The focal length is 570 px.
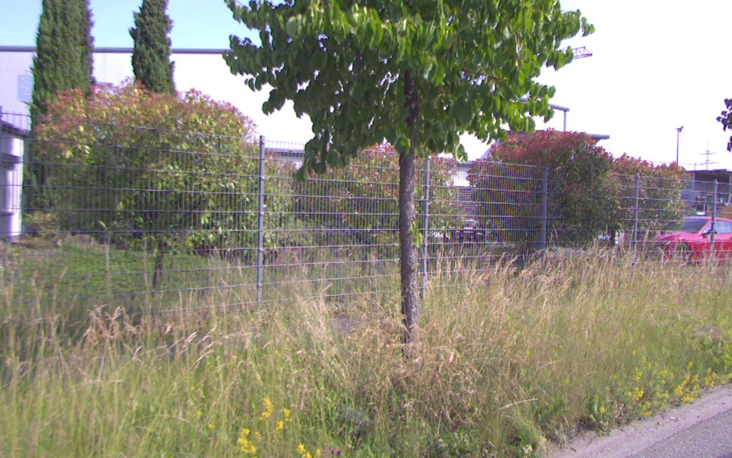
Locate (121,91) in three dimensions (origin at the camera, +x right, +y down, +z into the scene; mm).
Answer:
(-2838, -1539, 6697)

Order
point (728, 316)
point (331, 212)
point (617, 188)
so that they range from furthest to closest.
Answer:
point (617, 188) > point (331, 212) > point (728, 316)

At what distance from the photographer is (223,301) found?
703 cm

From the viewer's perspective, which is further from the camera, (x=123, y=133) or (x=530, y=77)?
(x=123, y=133)

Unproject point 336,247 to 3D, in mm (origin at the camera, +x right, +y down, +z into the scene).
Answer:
(-410, 255, 8059)

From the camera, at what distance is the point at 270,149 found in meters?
6.85

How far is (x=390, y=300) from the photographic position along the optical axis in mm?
7476

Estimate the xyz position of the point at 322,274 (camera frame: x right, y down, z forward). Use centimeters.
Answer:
(-59, 60, 777)

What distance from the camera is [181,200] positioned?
6.37m

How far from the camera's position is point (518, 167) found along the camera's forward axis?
31.6 ft

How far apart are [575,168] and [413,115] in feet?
20.5

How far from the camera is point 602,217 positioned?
9973mm

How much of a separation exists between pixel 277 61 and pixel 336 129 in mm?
720

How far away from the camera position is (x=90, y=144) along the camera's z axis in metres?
6.34

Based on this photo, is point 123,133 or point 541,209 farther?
point 541,209

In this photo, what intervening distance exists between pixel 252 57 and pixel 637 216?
928 cm

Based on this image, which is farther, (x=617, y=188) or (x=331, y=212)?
(x=617, y=188)

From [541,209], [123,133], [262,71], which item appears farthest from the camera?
[541,209]

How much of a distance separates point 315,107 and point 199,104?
2943 millimetres

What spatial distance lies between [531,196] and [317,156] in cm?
645

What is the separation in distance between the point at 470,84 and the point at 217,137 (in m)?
3.30

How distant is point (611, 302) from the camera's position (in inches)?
253

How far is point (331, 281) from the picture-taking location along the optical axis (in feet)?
25.7
